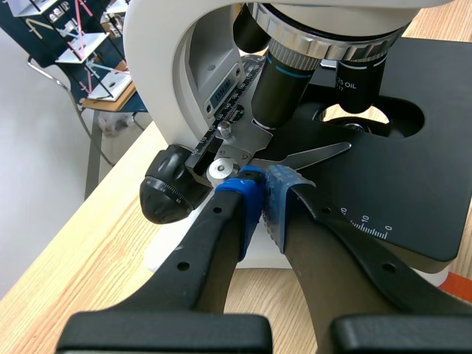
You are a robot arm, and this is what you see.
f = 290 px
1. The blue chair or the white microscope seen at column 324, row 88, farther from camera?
the blue chair
